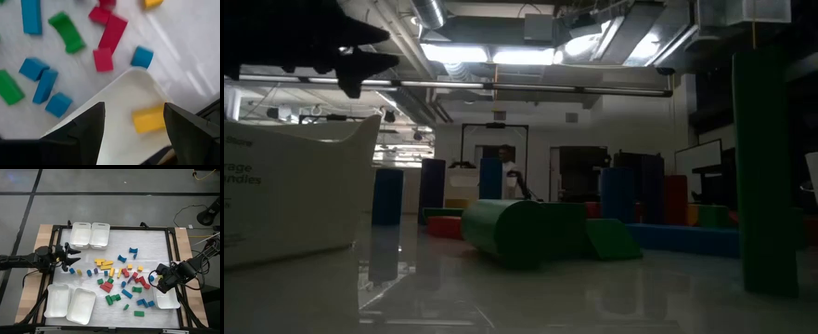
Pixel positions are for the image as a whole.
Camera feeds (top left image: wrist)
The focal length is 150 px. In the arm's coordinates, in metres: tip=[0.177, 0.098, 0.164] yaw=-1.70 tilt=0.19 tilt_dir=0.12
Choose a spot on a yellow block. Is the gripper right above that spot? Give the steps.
Yellow block: at (149, 118)
Going straight down, the gripper lands at: (132, 76)
Offset right in the image ≈ 0.029 m
Offset up in the image ≈ -0.067 m
Image right, in the arm's axes = (cos(yaw), sin(yaw)) = (cos(-1.70), sin(-1.70)) = (-0.129, -0.992)
Image up, in the arm's axes = (-sin(yaw), cos(yaw)) = (0.992, -0.129)
Move = offset right × image right + offset up × image up = 0.029 × (-0.129, -0.992) + (-0.067) × (0.992, -0.129) = (-0.070, -0.020) m
Target = tip + move = (0.177, 0.098) + (-0.070, -0.020) = (0.107, 0.078) m
Length of the move = √((-0.070)² + (-0.020)²) = 0.073 m
Lined up (within 0.02 m)? 0.073 ≥ 0.02, so no
